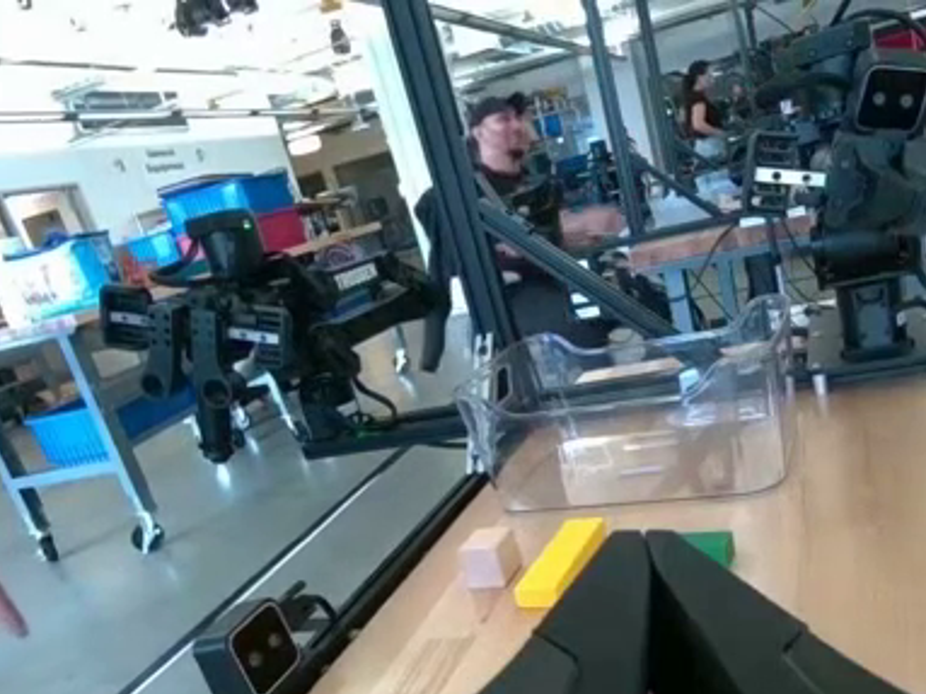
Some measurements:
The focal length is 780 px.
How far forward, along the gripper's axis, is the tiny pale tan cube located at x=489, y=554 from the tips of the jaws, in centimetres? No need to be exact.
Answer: Around 34 cm
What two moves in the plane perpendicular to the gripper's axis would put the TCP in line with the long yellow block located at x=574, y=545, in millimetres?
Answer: Left by 13 mm / down by 193 mm
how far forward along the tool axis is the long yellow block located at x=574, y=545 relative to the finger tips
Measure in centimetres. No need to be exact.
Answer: Around 35 cm
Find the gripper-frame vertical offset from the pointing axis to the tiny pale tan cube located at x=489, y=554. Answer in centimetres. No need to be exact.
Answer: Down by 20 cm
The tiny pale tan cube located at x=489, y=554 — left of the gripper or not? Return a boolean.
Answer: True
